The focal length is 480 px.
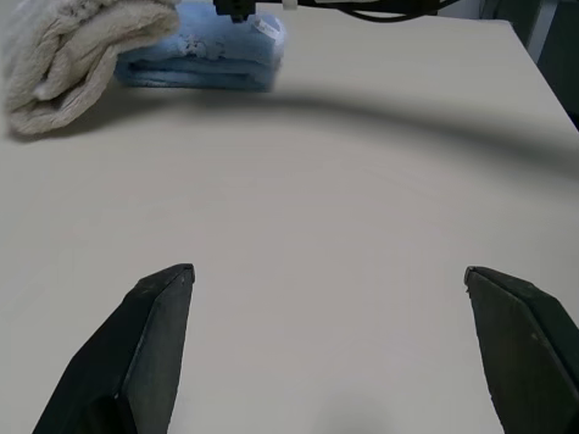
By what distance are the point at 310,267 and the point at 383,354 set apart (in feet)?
0.206

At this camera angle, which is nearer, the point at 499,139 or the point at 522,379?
the point at 522,379

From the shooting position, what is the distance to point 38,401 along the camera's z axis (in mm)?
185

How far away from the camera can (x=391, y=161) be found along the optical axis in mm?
354

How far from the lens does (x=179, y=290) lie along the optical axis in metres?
0.111

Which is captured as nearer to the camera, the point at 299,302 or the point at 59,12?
the point at 299,302

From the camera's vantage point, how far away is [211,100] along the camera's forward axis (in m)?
0.433

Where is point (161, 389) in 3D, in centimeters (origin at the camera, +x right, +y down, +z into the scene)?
(-2.5, 3.4, 9.4)

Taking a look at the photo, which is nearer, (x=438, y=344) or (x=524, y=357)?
(x=524, y=357)

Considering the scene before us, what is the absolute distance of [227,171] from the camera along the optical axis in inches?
13.15

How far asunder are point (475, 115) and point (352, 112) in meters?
0.110

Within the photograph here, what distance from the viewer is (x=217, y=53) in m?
0.428

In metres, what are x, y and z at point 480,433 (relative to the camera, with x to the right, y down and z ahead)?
(0.074, 0.084, 0.182)

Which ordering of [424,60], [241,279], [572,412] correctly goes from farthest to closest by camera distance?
[424,60]
[241,279]
[572,412]

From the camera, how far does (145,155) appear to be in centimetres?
34.9

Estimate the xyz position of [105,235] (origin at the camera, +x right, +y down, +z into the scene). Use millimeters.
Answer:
(-104, 11, 271)

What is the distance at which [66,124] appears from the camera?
363 millimetres

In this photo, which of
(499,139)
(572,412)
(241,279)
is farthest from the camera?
(499,139)

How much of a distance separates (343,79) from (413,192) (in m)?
0.205

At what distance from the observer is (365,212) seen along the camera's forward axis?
30.1cm

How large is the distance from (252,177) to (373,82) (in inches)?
8.47

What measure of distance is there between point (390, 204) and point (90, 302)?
0.611 ft

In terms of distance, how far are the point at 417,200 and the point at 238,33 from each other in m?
0.236
